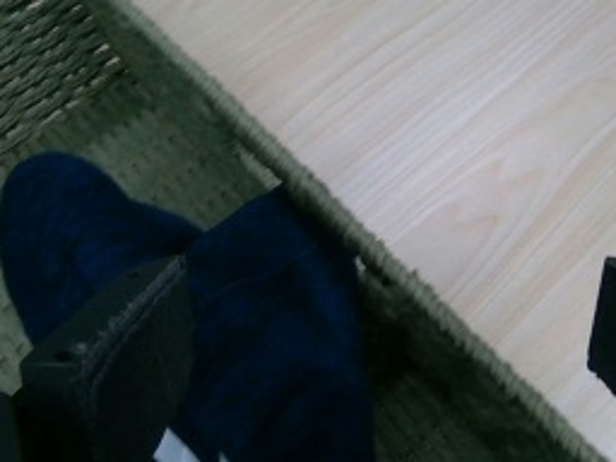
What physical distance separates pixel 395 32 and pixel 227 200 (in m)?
0.162

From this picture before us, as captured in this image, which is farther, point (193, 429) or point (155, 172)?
point (155, 172)

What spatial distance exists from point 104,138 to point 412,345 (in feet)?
0.756

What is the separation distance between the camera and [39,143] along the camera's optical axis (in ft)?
1.087

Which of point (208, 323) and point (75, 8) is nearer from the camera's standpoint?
point (208, 323)

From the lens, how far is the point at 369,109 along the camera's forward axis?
32.5 centimetres

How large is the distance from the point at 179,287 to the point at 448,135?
0.830ft

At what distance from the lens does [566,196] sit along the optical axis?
0.942ft

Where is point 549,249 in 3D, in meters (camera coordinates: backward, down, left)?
(-0.275, 0.010, -0.132)

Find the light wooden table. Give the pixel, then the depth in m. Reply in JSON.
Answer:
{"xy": [559, 109], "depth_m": 0.311}

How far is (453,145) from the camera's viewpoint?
0.308 meters

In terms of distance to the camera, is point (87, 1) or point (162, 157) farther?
point (162, 157)

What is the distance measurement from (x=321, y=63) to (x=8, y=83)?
18.1 centimetres

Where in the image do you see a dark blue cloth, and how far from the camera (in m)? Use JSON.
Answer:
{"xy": [270, 362], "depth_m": 0.140}

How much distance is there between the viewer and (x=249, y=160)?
0.758ft

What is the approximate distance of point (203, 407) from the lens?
0.461ft

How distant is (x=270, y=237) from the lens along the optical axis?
17.2 centimetres

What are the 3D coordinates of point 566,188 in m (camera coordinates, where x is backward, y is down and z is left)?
(-0.289, -0.024, -0.148)

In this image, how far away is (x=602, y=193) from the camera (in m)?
0.285
